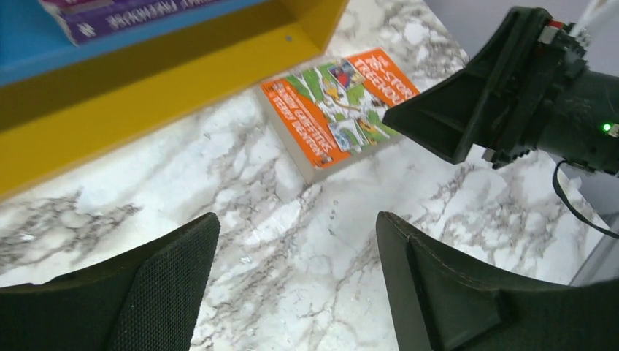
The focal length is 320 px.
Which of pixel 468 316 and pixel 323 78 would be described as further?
pixel 323 78

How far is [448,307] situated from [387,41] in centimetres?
49.6

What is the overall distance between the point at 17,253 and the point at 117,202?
0.279 feet

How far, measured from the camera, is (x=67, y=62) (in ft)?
0.673

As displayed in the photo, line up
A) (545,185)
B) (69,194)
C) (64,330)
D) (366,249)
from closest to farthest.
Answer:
(64,330), (69,194), (366,249), (545,185)

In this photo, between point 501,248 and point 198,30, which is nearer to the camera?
point 198,30

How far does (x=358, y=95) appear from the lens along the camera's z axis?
40.5 cm

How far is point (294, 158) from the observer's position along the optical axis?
37.1cm

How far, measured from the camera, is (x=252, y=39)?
407 millimetres

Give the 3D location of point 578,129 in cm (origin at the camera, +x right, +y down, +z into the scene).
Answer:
(16.4, -3.1, 19.3)

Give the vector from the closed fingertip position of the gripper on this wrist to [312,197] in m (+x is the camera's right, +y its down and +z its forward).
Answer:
(0.008, 0.002, 0.221)

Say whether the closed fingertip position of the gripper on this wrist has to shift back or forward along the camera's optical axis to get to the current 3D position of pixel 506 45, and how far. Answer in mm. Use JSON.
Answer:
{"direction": "forward", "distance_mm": 39}

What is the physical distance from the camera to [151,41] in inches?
14.34

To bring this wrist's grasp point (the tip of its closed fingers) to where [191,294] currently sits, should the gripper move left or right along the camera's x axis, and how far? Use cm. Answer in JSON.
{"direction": "left", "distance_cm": 3.6}

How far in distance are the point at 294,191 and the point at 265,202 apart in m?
0.037

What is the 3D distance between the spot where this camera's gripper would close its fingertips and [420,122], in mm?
152

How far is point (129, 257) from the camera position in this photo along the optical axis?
91mm

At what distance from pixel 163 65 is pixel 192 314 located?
1.077 ft

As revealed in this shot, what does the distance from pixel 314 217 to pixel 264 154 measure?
0.093 m

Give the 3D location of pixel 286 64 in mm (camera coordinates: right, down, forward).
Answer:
(-34, -149, 410)

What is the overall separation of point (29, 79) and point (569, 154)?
47.0 cm

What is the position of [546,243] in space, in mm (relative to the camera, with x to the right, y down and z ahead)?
(335, 92, 449)

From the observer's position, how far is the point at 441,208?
0.417 m

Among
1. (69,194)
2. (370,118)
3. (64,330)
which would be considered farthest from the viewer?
(370,118)

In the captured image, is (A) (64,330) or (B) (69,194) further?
(B) (69,194)

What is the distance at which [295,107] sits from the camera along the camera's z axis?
0.372m

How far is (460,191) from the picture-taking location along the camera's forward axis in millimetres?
436
